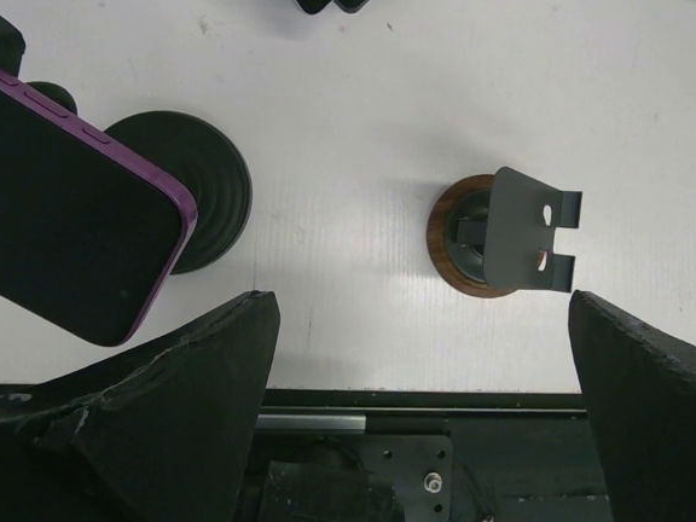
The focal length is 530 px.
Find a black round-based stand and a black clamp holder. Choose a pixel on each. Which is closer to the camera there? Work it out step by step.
Black round-based stand: pixel (172, 138), depth ≈ 35.3 cm
Black clamp holder: pixel (499, 214), depth ≈ 28.5 cm
Compare the depths: 28.5 < 35.3
Closer to the camera: black clamp holder
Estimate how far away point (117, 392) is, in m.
0.077
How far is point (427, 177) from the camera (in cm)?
39.8
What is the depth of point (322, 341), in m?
0.383
